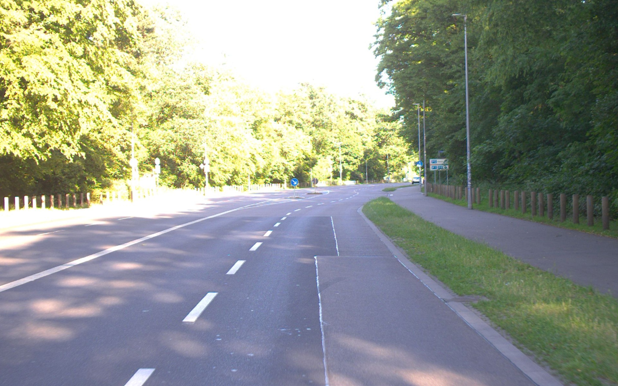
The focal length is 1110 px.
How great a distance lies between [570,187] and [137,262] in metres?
21.4

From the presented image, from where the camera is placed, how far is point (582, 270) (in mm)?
17924

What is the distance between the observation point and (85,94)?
49.0 m

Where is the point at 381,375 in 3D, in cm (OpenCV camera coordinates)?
(58, 144, 884)

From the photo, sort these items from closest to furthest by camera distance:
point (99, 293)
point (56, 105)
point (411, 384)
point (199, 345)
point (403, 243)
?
point (411, 384) < point (199, 345) < point (99, 293) < point (403, 243) < point (56, 105)

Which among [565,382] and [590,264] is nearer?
[565,382]

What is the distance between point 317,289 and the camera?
51.1 feet

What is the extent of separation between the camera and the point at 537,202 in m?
42.9

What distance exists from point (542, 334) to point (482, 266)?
7814 millimetres

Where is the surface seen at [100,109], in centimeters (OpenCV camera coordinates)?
(-954, -380, 5066)

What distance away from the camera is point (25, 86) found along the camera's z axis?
157 feet

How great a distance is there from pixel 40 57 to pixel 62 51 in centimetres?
207

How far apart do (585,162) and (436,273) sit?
1940 cm

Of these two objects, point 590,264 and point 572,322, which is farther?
point 590,264

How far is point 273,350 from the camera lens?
1009 centimetres

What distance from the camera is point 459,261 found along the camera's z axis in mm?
19749

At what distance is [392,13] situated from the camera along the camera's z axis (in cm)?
6995

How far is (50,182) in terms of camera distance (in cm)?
6923

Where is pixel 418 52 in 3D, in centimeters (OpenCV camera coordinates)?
(678, -869, 6864)

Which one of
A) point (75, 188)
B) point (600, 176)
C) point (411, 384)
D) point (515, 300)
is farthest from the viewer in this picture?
point (75, 188)

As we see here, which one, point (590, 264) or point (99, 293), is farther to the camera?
point (590, 264)

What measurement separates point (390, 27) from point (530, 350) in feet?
199

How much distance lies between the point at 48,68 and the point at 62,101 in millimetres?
1553
